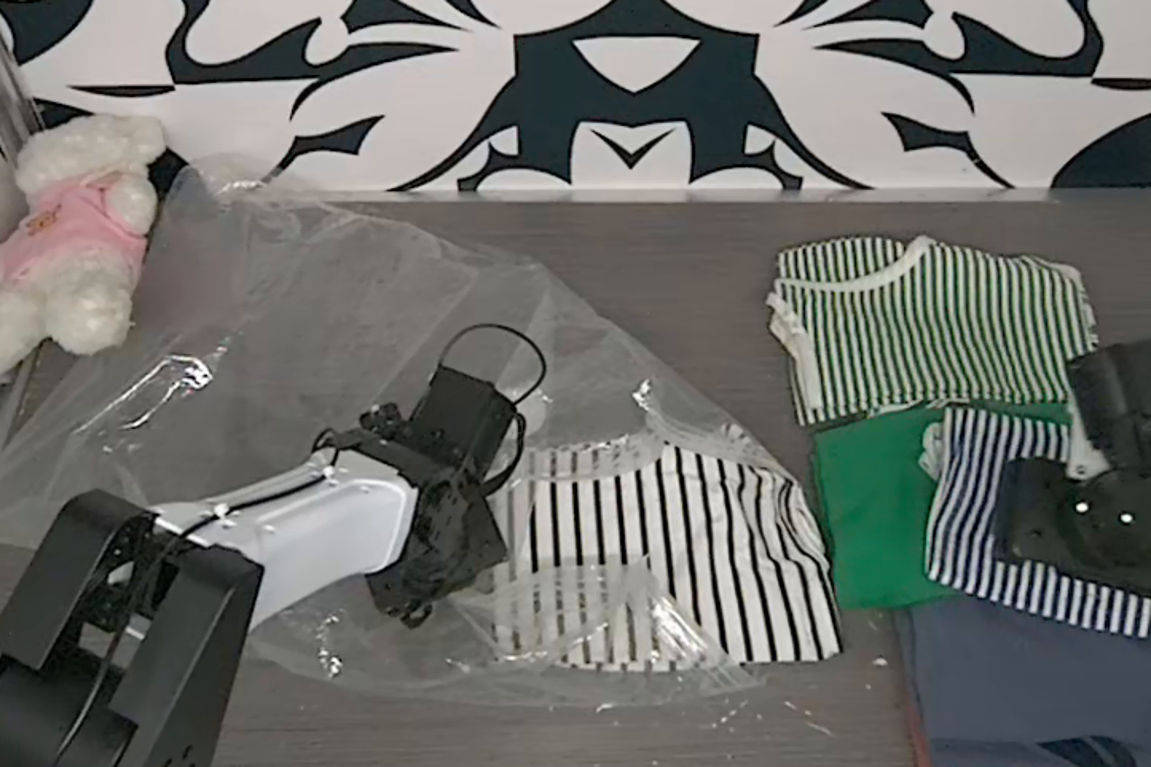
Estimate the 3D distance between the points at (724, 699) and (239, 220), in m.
0.622
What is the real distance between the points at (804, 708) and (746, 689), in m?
0.047
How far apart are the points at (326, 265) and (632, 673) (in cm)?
49.3
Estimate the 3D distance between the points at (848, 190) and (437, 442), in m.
0.660
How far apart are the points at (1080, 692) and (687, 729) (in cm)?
28.2
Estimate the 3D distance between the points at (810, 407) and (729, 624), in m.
0.215
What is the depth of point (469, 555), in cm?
87.2
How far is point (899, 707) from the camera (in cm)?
89.2
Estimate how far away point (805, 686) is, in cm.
91.0
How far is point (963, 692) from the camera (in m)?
0.860
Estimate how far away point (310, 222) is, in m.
1.179
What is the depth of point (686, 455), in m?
0.891
